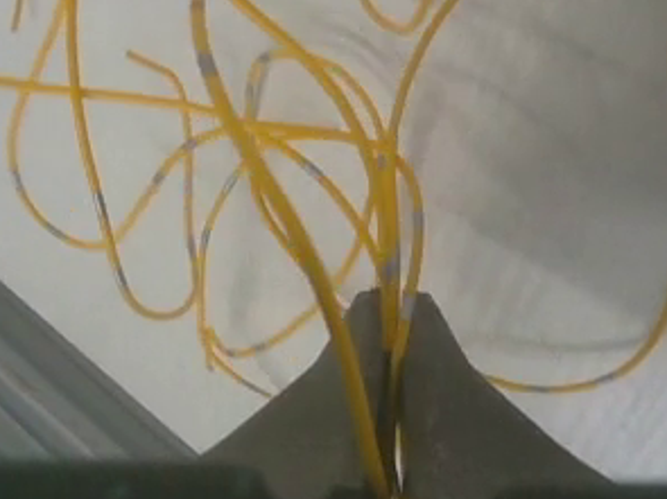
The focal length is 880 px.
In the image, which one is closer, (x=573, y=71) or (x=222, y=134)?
(x=573, y=71)

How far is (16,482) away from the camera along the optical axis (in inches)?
1.37

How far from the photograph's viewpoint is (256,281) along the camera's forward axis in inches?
8.32

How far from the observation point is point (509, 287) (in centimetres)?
16.8

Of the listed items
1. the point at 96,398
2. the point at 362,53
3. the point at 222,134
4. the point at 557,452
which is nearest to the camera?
the point at 557,452

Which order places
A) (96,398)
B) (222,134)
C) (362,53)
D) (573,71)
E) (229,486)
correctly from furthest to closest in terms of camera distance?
(96,398) → (222,134) → (362,53) → (573,71) → (229,486)

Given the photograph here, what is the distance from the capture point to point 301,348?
0.21 meters

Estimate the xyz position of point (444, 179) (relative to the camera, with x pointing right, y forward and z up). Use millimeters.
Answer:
(21, 168, 13)

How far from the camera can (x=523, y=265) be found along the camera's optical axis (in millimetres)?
164

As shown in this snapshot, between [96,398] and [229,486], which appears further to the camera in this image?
[96,398]

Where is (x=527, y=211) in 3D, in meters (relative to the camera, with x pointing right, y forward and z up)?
(0.036, 0.159, 0.007)

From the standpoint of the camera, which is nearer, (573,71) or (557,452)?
(557,452)

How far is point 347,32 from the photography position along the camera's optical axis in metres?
0.17

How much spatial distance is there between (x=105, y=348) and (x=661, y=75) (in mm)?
183

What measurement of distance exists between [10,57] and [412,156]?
0.13m

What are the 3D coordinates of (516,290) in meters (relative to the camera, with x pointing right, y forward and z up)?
(0.035, 0.167, -0.008)

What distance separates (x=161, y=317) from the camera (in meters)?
0.24

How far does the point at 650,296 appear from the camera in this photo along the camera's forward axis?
5.91 inches

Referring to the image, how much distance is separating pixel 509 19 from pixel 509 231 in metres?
0.04

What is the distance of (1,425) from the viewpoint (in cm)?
32.3

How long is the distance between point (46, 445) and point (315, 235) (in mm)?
165

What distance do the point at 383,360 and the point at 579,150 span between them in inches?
2.29

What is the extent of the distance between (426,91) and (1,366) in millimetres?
208
